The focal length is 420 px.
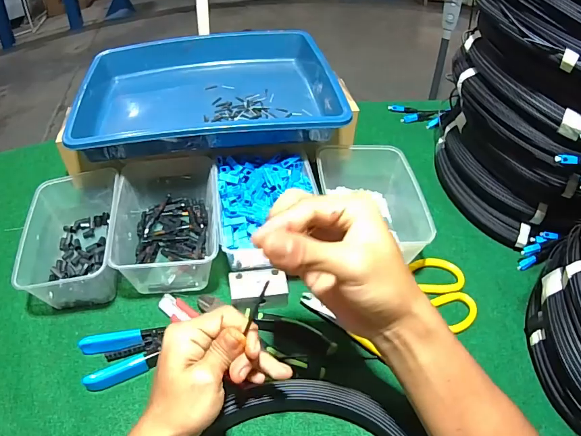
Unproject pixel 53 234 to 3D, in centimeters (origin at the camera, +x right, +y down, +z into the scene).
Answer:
(-31.6, 1.8, 49.4)

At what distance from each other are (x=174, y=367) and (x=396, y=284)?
0.524 feet

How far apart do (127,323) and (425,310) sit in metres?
0.32

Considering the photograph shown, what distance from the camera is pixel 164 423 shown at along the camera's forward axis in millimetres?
257

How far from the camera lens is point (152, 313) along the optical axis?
43.4 cm

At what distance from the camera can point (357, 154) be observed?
24.25 inches

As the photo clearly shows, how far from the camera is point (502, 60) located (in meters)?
0.41

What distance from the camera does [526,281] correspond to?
488 mm

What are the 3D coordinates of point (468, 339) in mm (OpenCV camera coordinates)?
(208, 134, 435)

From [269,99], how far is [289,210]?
360 mm

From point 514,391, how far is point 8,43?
14.790 ft

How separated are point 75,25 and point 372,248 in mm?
4034

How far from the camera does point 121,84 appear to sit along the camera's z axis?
0.61 m

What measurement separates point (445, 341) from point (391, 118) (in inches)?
20.81

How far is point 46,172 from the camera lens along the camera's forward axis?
621mm

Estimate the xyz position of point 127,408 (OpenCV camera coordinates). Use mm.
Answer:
(-159, 187, 356)

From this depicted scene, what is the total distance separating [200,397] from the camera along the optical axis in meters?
0.26

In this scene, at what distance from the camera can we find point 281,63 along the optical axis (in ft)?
2.16
